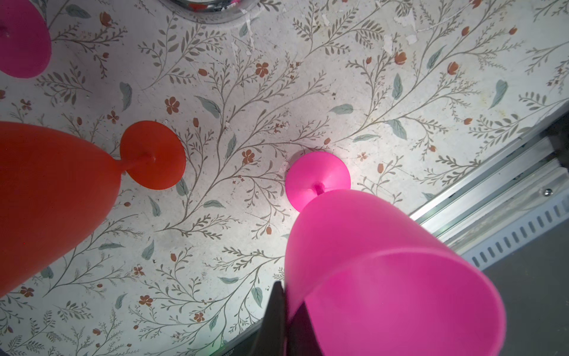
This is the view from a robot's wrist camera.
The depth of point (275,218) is 25 centimeters.
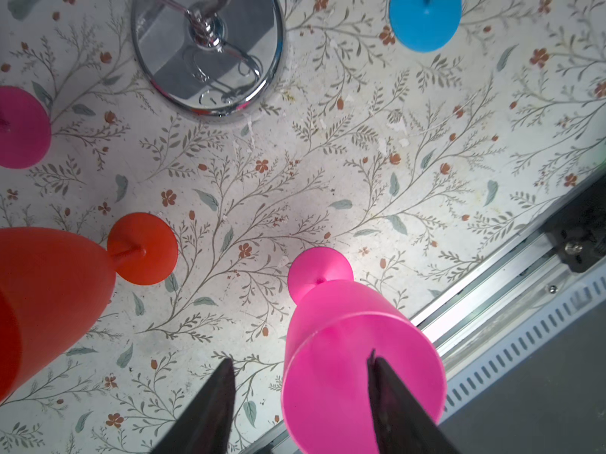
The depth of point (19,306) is 12 centimeters.
